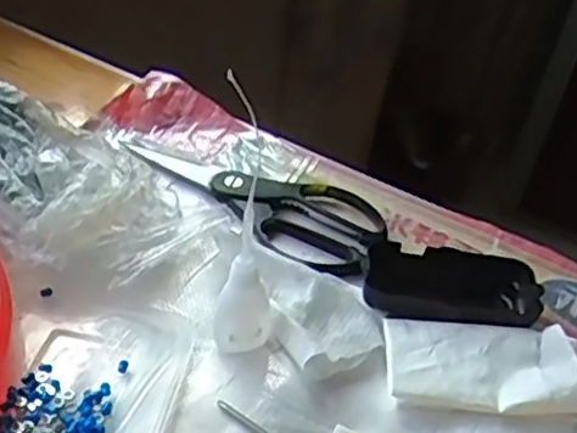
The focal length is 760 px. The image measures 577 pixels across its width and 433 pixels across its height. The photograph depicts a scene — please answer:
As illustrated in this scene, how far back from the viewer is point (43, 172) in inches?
18.85

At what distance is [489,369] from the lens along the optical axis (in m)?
0.463

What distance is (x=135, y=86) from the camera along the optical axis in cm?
65.3

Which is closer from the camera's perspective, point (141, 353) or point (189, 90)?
point (141, 353)

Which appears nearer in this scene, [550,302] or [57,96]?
[550,302]

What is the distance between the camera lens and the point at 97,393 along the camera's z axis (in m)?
0.412

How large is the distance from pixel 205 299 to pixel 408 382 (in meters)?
0.143

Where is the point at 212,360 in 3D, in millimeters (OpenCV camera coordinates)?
(-46, 87, 454)

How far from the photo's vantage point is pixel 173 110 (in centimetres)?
66.0

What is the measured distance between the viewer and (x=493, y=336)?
480mm

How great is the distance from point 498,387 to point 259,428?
14.5 cm

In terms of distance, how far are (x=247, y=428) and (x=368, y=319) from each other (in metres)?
0.114

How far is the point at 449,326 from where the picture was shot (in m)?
0.483

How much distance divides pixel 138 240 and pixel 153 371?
88mm

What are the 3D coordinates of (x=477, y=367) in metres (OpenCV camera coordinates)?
(0.113, 0.091, 0.462)

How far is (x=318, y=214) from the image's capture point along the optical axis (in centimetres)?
56.8

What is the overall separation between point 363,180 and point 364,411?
23.0 cm

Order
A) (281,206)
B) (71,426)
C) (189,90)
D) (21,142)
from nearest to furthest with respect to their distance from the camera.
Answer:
(71,426)
(21,142)
(281,206)
(189,90)

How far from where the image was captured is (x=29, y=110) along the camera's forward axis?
53.0cm

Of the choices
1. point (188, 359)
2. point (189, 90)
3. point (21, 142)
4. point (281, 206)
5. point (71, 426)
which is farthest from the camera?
point (189, 90)

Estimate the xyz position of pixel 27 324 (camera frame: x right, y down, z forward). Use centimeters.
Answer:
(-16.8, 6.9, 47.5)

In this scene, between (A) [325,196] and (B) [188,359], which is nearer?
(B) [188,359]

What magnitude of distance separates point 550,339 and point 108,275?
27.6 cm
